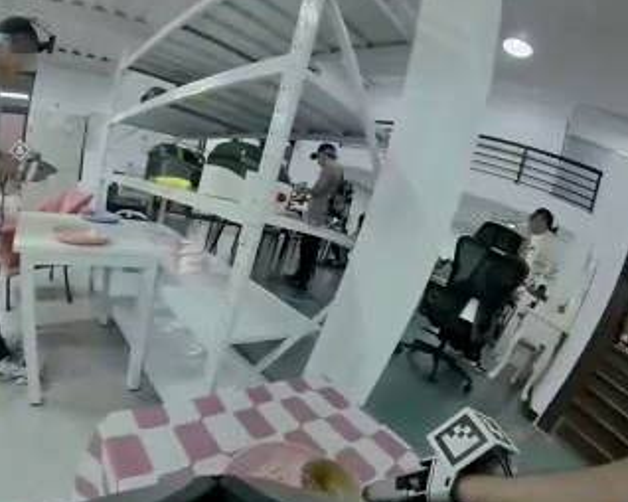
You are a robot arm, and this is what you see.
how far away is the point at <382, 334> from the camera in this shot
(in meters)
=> Approx. 1.10 metres.
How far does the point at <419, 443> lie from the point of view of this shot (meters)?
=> Approx. 1.37 metres.
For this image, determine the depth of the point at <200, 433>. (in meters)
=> Approx. 0.43 metres.
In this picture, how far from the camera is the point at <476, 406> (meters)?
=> Approx. 2.01 metres.
